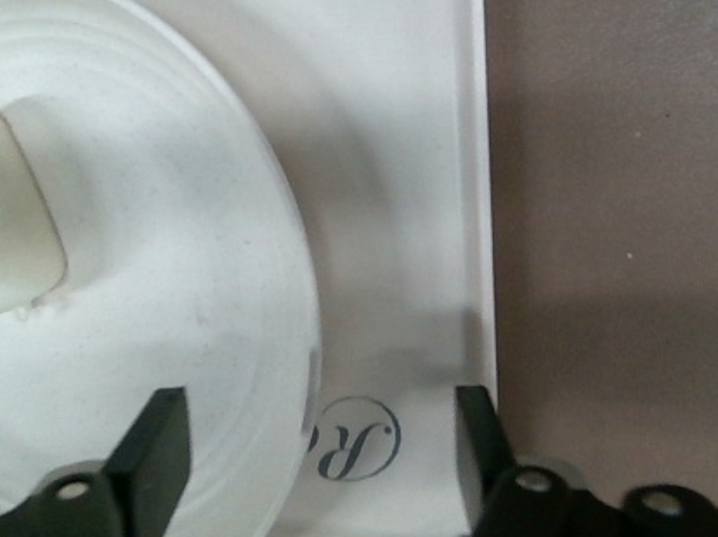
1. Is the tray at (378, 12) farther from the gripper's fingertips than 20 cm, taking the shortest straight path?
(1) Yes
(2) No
(2)
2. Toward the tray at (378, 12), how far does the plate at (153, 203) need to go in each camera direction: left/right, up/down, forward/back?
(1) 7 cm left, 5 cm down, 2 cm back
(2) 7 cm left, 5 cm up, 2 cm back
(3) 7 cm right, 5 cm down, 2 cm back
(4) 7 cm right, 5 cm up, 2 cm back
(4)
